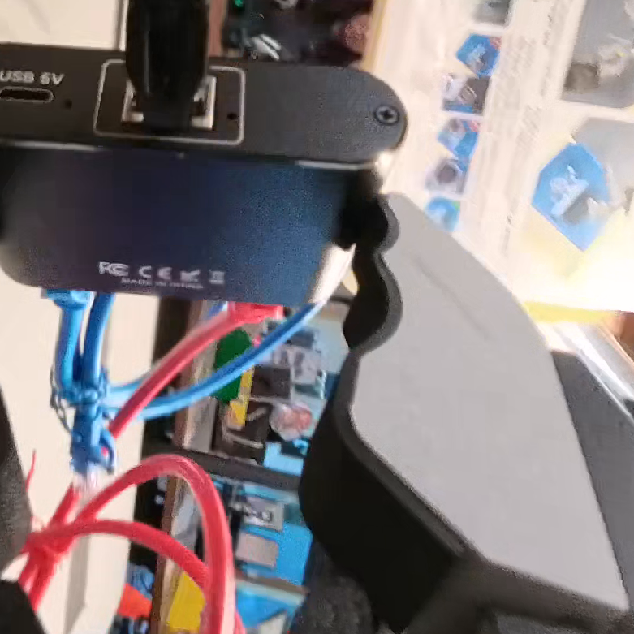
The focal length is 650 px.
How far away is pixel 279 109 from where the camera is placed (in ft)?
0.343

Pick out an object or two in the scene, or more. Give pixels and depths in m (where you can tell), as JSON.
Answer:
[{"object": "black ethernet cord", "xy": [162, 5]}, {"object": "small black switch", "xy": [159, 190], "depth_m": 0.103}]

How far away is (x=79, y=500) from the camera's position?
30.4cm

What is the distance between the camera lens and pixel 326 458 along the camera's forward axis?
0.083 m

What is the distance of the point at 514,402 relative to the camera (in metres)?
0.089

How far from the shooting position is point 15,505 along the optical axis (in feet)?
0.240
